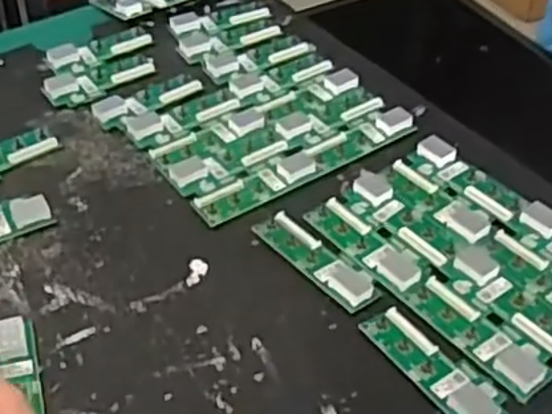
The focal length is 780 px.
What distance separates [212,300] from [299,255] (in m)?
0.07

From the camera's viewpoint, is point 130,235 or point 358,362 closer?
point 358,362

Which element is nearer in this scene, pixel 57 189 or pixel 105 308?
pixel 105 308

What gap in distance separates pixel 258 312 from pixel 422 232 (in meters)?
0.14

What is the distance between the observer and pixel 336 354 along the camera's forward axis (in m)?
0.49

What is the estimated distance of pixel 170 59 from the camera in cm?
71.7

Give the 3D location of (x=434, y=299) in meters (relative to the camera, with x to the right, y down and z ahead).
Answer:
(0.104, 0.061, 0.519)

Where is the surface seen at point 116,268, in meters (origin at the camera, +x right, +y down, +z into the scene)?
(-0.111, 0.043, 0.541)

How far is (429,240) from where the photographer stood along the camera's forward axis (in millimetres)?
555

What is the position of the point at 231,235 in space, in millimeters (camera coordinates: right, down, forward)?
(-32, 20, 561)

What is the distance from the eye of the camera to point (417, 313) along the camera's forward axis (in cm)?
51.1

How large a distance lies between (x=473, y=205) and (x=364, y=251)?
0.304 ft

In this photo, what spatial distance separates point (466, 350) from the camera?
48.9 centimetres

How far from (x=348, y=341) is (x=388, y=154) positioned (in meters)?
0.19

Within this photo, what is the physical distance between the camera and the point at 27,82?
68.5cm

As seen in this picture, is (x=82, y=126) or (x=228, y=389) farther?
(x=82, y=126)

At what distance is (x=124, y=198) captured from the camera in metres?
0.59

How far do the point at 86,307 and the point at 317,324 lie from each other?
153mm

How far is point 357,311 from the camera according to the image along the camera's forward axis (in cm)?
51.0

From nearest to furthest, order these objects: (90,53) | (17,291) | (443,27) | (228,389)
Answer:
(228,389)
(17,291)
(90,53)
(443,27)

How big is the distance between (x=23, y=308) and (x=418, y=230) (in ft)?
0.91

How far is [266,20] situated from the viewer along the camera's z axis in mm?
763

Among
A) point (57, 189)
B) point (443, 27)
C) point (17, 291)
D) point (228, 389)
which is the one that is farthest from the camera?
point (443, 27)
